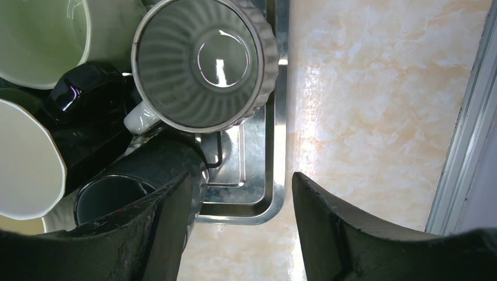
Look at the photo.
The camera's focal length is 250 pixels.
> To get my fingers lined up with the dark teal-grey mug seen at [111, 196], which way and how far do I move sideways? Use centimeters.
Best guess: 10.0 centimeters left.
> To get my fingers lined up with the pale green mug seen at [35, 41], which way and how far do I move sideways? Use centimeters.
Best guess: 16.0 centimeters left.
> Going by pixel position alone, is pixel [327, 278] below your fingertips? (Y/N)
Y.
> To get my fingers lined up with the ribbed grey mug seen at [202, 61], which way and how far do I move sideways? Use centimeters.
Best guess: 3.8 centimeters left.
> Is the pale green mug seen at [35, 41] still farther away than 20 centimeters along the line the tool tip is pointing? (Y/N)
N
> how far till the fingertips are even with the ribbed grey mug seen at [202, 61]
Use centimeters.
About 12.3 centimeters, forward only.
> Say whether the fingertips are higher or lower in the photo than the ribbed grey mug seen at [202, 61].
The fingertips are lower in the photo.
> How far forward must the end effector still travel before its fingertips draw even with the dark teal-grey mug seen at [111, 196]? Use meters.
0.011 meters along the approach axis.
